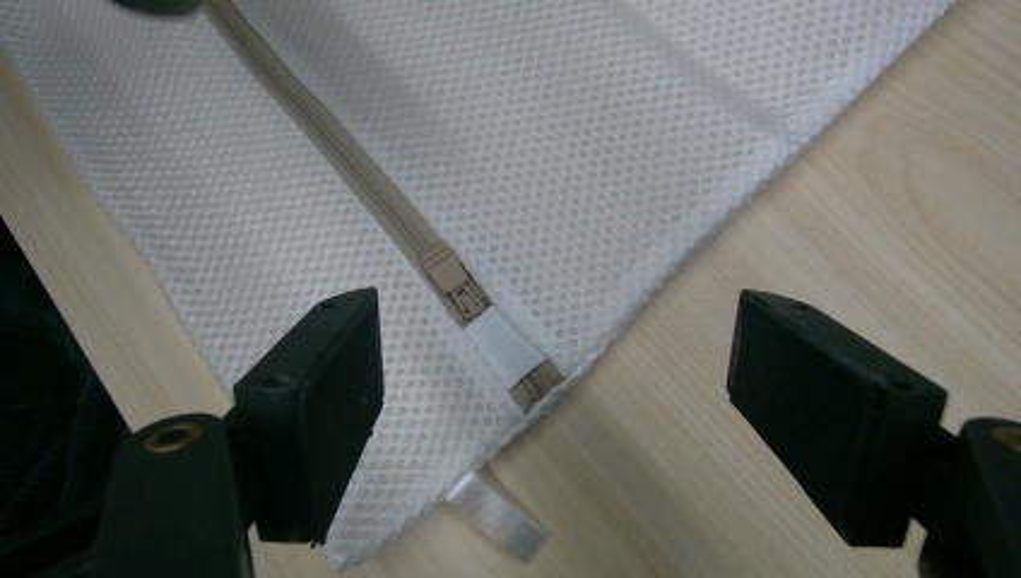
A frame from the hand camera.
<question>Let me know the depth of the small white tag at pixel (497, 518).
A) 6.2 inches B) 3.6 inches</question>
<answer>A</answer>
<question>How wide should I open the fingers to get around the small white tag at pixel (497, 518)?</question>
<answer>0.4 inches</answer>
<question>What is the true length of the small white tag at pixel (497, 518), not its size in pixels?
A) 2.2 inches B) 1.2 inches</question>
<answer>B</answer>
